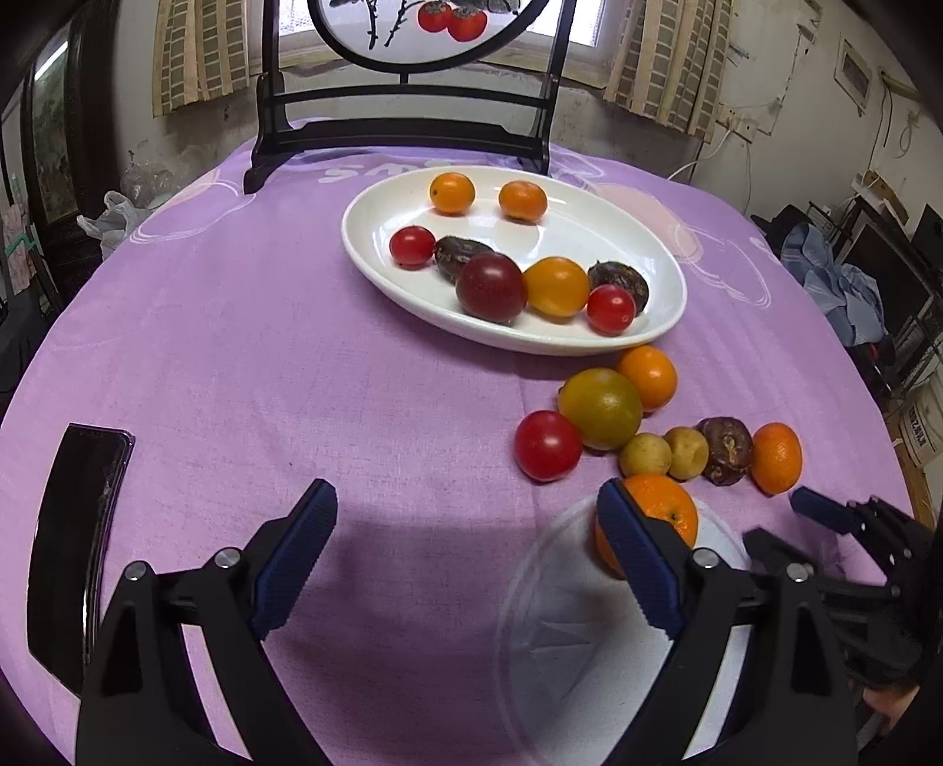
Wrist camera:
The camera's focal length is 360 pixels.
Which is nearer to us in this shot, the round painted screen or the green-yellow fruit?
It looks like the green-yellow fruit is nearer.
How broad is the red tomato? A rough figure will do.
3cm
Please tell me the depth of the white oval plate as seen from the camera. A rough figure will do.
The camera is 25cm from the white oval plate.
